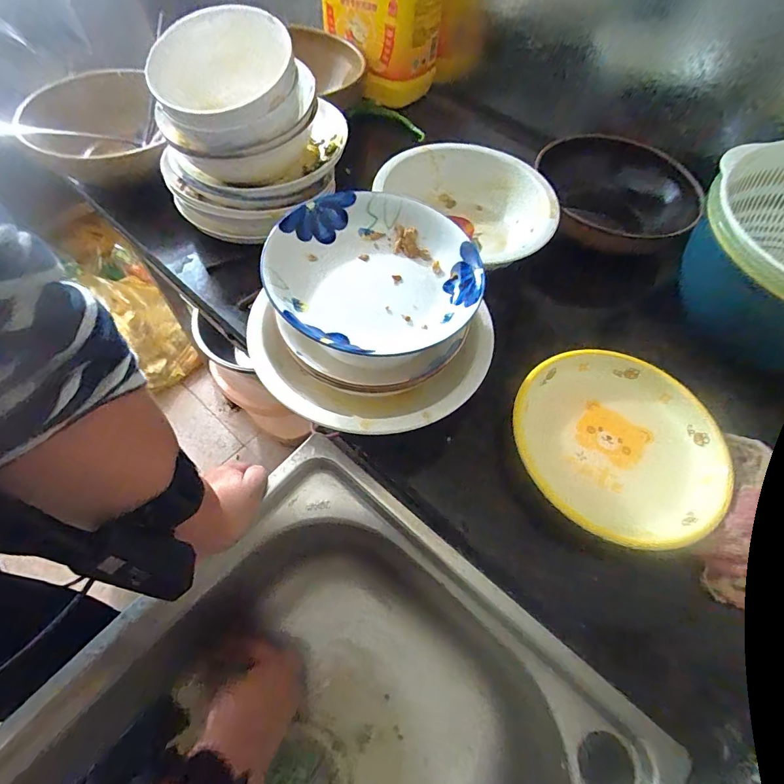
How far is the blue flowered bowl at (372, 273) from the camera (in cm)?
36.6
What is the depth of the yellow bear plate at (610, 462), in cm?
39.5
